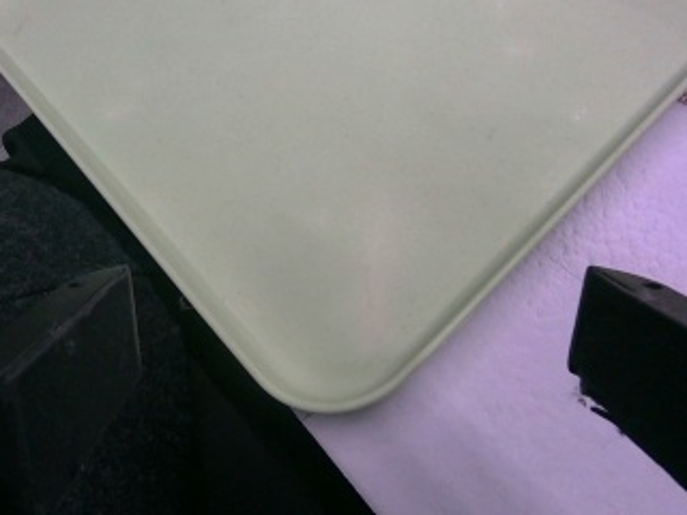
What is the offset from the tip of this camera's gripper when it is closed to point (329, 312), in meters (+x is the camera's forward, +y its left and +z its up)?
(0.065, 0.006, -0.012)

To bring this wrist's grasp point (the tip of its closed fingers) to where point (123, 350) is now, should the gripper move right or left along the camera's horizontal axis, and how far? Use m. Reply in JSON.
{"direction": "left", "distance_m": 0.041}

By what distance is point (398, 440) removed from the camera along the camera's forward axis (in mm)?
157

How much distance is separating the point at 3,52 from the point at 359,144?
24.4cm

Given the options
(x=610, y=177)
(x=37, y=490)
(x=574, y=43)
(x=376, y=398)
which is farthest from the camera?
(x=574, y=43)

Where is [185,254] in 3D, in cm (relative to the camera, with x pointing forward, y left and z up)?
(19.7, 6.8, 0.1)

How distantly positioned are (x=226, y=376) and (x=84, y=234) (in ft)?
0.33

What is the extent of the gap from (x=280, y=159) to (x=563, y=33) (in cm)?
14.4

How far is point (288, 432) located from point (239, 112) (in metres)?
0.15

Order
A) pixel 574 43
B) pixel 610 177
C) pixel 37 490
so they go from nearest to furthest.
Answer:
pixel 37 490 < pixel 610 177 < pixel 574 43

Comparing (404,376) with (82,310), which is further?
(404,376)

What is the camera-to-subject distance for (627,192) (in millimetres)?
186

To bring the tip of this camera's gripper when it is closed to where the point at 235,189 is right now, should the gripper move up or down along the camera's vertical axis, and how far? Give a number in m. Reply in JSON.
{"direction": "up", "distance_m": 0.039}

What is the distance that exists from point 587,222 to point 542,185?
0.02 m

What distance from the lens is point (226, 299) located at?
18.6 cm

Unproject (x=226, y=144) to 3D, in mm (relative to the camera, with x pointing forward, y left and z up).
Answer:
(221, 57, 54)

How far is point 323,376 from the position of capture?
0.17m

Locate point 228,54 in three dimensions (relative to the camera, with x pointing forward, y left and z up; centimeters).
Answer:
(24.9, 6.3, 11.0)

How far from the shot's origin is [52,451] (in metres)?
0.06

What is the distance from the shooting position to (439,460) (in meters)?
0.15

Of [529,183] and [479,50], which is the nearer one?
[529,183]

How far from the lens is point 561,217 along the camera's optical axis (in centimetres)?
17.6

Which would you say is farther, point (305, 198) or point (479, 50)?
point (479, 50)

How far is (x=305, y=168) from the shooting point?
0.685 ft

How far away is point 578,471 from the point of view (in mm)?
148

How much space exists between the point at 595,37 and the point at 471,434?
185 mm

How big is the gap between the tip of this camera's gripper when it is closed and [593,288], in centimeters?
5.1
